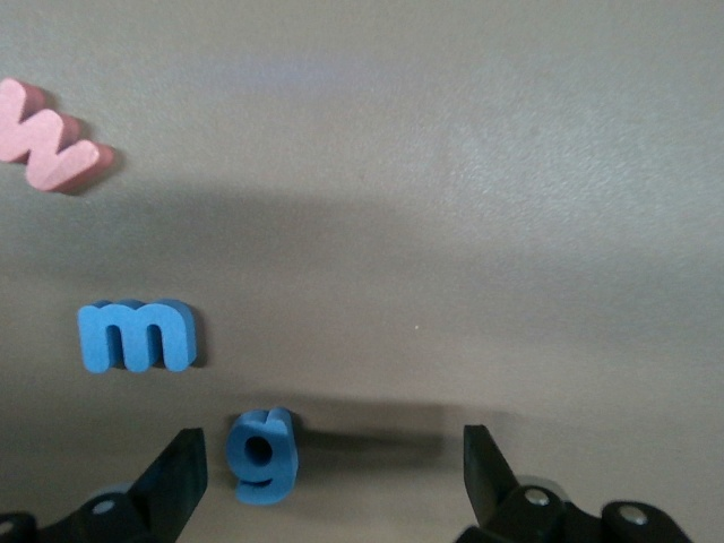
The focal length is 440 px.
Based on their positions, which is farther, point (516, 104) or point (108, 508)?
point (516, 104)

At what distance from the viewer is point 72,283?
152 mm

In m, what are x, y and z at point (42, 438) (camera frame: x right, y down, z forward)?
(-0.120, 0.061, 0.161)

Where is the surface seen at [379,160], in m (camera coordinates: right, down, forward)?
(0.005, -0.038, 0.146)

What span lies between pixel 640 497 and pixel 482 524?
0.268ft

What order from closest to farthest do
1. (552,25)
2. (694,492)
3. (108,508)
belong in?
(108,508) → (552,25) → (694,492)

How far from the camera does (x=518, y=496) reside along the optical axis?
0.342ft

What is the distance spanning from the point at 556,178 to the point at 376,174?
0.061 meters

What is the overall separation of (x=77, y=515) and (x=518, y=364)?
0.136 meters

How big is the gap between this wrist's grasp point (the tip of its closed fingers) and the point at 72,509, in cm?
10.5

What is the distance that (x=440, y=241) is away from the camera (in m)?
0.150

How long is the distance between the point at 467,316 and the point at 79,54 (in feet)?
0.510

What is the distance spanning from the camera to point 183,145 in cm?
14.5

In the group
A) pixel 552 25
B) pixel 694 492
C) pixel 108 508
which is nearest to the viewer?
pixel 108 508

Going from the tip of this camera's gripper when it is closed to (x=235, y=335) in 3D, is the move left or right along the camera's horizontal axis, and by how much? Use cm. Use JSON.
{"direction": "left", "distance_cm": 3.5}

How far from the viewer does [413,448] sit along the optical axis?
0.531 ft

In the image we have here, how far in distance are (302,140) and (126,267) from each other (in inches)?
2.97

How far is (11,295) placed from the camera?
0.153 meters

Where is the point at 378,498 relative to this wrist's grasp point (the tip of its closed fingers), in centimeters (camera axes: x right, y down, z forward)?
(1.6, 2.6, 0.1)

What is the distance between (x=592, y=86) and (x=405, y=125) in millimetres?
63

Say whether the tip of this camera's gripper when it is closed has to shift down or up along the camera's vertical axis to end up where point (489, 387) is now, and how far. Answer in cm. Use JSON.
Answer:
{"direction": "up", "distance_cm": 1.8}

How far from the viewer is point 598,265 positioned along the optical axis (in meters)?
0.152

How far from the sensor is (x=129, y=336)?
0.481 ft

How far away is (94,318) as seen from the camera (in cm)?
14.5

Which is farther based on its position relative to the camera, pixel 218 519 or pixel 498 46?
pixel 218 519

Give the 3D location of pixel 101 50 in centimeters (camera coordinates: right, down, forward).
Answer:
(-8.5, -7.2, 14.0)
